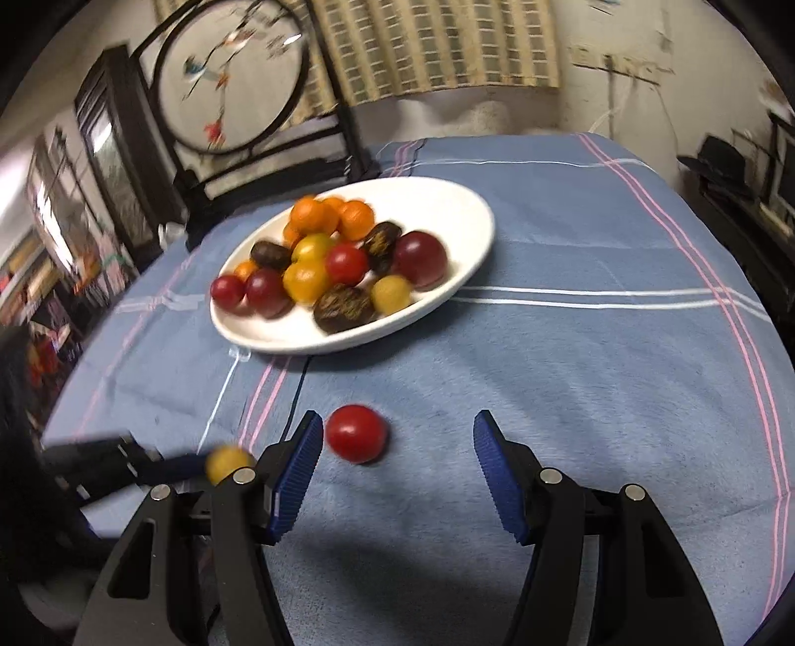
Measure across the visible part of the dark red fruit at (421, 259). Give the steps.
Actual span ≈ 4.0 cm
Edge pixels: (397, 240), (443, 276)
Span in pixels = √((443 - 397)² + (276 - 240)²) = 58 px
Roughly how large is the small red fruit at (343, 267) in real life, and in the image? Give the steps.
Actual span ≈ 2.8 cm
Edge pixels: (335, 282), (356, 247)
Span in pixels = √((356 - 335)² + (282 - 247)²) = 41 px
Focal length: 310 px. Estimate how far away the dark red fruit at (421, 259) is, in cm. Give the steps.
Distance = focal length · actual span / span in pixels = 310 · 4.0 / 58 = 21.4 cm
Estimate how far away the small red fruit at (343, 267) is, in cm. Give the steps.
Distance = focal length · actual span / span in pixels = 310 · 2.8 / 41 = 21.2 cm
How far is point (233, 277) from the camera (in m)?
0.220
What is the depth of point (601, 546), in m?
0.056
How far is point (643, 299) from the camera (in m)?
0.167
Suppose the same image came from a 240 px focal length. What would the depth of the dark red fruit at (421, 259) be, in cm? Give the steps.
Distance = focal length · actual span / span in pixels = 240 · 4.0 / 58 = 16.6 cm
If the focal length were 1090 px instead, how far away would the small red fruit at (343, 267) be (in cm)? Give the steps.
Distance = focal length · actual span / span in pixels = 1090 · 2.8 / 41 = 74.4 cm
